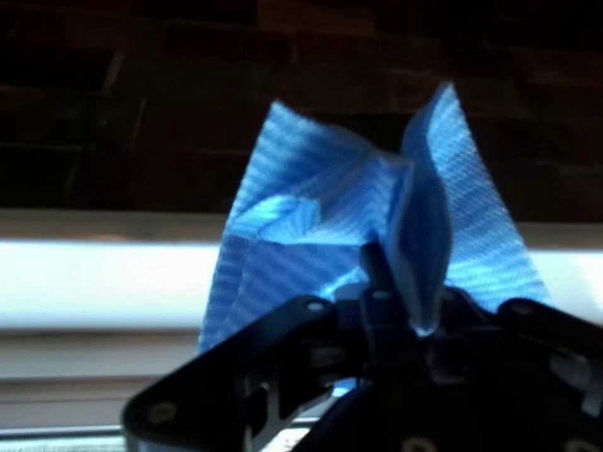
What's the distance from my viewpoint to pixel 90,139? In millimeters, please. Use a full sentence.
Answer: Pixel 90,139 sits 267 millimeters from the camera.
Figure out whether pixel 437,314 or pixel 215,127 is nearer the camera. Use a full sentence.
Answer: The nearer to the camera, of pixel 215,127 and pixel 437,314, is pixel 437,314.
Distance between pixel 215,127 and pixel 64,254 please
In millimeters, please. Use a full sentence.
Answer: The estimated distance from pixel 64,254 to pixel 215,127 is 122 millimeters.
